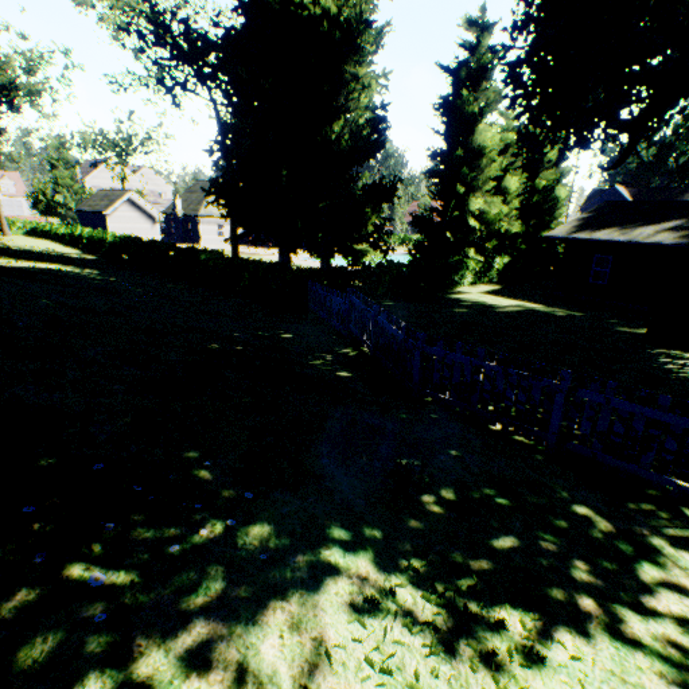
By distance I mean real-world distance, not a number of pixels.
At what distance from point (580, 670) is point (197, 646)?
2.56 m

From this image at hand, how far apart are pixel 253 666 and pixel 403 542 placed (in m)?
1.67

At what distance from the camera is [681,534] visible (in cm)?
443

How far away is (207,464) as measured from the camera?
451 cm

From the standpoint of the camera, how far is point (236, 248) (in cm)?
3090

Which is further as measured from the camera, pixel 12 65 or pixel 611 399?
pixel 12 65

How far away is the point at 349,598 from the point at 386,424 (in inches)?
130

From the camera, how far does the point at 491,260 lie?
30.2m

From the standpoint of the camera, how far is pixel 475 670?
2.67 meters

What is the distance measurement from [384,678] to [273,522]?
5.16ft

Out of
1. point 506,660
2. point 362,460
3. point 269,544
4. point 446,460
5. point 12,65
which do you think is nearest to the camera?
point 506,660

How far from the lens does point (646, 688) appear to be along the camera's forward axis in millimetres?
2667

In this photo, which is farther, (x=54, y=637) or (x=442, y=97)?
(x=442, y=97)

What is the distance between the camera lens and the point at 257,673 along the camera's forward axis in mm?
2453

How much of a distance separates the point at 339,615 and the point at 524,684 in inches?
50.6

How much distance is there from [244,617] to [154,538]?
109cm

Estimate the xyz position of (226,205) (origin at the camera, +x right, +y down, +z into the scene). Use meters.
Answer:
(-7.91, -9.34, 30.70)

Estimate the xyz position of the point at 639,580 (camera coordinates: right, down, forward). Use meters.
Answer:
(2.75, 2.20, 3.69)

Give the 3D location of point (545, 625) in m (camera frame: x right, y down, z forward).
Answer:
(1.55, 2.16, 3.07)

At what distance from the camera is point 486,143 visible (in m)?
28.5

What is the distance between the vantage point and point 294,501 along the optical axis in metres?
4.04

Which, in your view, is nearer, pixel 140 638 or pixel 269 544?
pixel 140 638

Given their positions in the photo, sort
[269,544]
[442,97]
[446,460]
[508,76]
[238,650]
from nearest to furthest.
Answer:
[238,650], [269,544], [446,460], [508,76], [442,97]
